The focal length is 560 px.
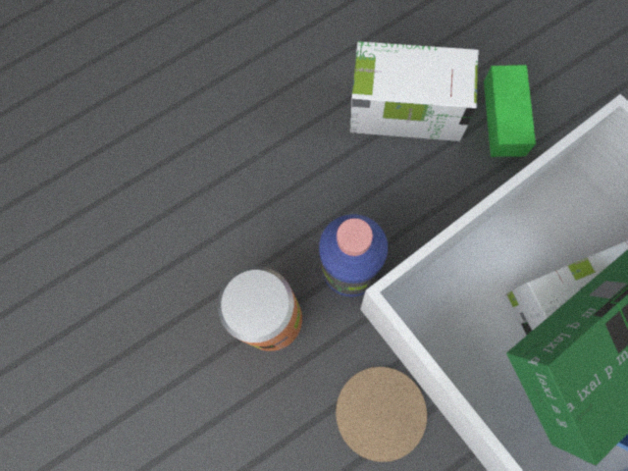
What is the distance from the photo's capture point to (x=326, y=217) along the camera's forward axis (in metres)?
0.619

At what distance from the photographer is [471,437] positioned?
493 millimetres

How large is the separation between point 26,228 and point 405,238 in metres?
0.428

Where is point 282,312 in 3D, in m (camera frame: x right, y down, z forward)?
(-0.027, 0.065, 0.471)

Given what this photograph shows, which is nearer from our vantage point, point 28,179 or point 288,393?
point 288,393

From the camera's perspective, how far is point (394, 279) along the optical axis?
477mm

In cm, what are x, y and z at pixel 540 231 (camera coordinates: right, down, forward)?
(24.5, -0.5, 60.2)

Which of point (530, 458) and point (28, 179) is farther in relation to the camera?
point (28, 179)

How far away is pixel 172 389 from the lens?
57.8cm

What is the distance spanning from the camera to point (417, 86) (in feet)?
1.863

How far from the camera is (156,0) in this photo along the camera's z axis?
0.705 metres

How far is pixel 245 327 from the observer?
46.9 centimetres

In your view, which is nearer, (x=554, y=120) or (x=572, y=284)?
(x=572, y=284)

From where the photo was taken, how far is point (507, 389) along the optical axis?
56.1 centimetres

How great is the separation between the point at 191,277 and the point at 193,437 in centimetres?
16.6

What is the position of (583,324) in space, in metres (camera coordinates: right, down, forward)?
(0.200, 0.066, 0.412)

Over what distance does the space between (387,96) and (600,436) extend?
35.6cm

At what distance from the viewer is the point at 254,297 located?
0.476 meters

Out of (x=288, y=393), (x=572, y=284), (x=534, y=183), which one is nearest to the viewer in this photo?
(x=572, y=284)

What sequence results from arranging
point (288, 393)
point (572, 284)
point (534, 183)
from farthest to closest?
point (534, 183)
point (288, 393)
point (572, 284)

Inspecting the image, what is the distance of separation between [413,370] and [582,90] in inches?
15.13

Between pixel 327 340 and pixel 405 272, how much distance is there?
0.146 meters

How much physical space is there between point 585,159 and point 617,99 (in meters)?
0.101
